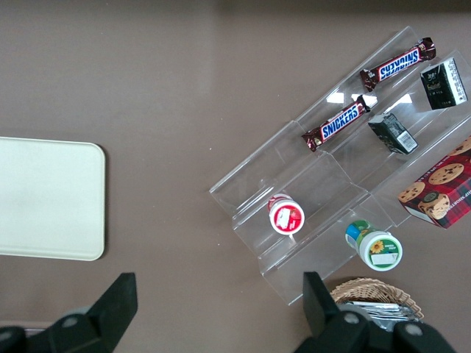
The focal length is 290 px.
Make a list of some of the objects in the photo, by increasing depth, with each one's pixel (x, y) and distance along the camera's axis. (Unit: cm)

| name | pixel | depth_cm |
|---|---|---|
| green white jar | [381, 251] | 37.4 |
| red white jar | [286, 216] | 41.2 |
| chocolate bar | [388, 129] | 48.3 |
| chocolate bar | [315, 137] | 52.8 |
| brown wicker basket | [369, 290] | 59.3 |

